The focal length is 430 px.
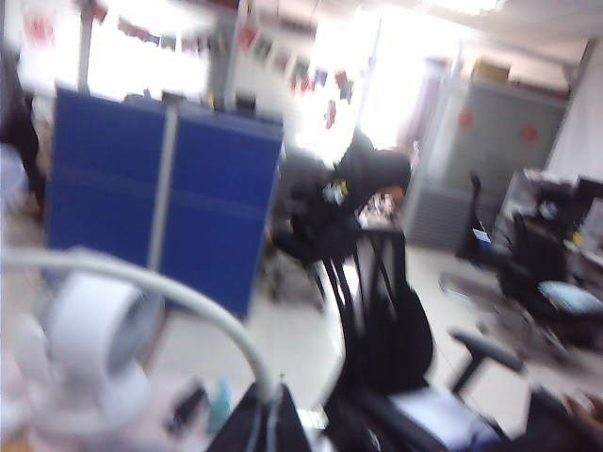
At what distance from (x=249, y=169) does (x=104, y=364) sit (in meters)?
1.815

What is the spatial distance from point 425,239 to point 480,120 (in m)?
1.275

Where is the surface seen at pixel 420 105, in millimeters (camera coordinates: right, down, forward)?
(1043, -1139, 4026)

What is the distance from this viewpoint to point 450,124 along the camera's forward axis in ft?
13.481

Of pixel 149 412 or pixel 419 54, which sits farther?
pixel 419 54

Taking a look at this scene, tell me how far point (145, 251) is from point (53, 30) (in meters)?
2.026

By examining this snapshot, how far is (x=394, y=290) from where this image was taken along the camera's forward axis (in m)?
1.482

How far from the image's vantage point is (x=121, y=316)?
0.733m

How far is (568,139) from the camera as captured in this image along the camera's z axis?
4.178 meters

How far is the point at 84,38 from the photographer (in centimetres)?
331.0

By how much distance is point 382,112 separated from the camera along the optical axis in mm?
3986

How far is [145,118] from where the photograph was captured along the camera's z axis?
2322 mm

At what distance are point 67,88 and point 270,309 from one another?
175.5 cm

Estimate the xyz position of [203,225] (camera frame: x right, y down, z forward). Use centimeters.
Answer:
(-61.7, -1.0, 249.8)

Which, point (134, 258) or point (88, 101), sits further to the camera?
point (134, 258)

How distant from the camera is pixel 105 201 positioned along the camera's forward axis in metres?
2.422

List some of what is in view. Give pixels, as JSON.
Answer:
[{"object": "cable", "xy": [189, 297]}]

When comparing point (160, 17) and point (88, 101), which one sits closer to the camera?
point (88, 101)
